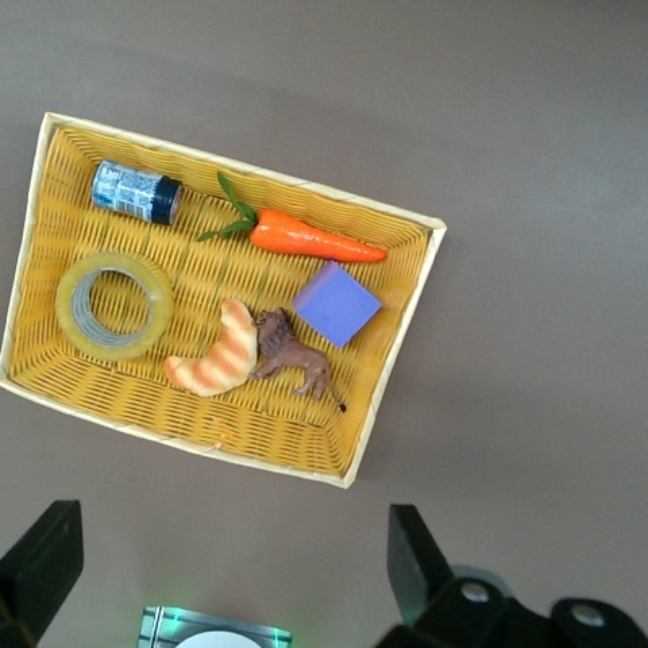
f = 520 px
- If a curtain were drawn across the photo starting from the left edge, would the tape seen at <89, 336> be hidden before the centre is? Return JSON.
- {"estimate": "yes"}
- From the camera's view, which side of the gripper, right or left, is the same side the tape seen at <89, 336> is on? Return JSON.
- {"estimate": "left"}
